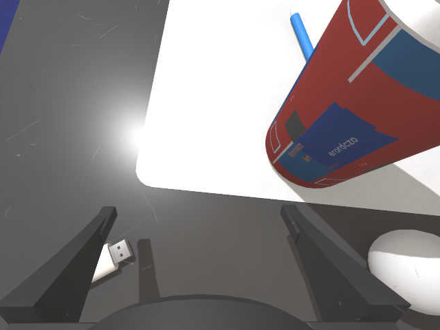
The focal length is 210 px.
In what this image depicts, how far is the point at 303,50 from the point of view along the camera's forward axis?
0.653ft

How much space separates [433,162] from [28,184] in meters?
0.313

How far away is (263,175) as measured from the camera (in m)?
0.167

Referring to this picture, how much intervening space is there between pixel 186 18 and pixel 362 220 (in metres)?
0.236

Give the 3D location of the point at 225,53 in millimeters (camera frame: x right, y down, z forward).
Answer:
(4, -105, 201)

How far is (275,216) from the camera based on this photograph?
0.521ft

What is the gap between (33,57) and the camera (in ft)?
0.627

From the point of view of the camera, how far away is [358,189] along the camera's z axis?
0.168 meters

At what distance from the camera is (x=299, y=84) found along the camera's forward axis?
10.9cm

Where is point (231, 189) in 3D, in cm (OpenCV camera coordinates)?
(0.7, 1.9, 16.2)

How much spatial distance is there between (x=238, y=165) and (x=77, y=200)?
0.420 feet

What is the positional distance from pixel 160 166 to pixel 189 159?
0.077 ft

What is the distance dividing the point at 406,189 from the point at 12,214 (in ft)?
0.972

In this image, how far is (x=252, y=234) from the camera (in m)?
0.154

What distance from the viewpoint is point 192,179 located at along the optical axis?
16.3 centimetres

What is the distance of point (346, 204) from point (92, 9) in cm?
30.4

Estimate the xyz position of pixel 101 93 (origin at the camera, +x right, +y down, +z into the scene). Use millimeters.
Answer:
(-109, -65, 182)

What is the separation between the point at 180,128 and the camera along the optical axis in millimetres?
176
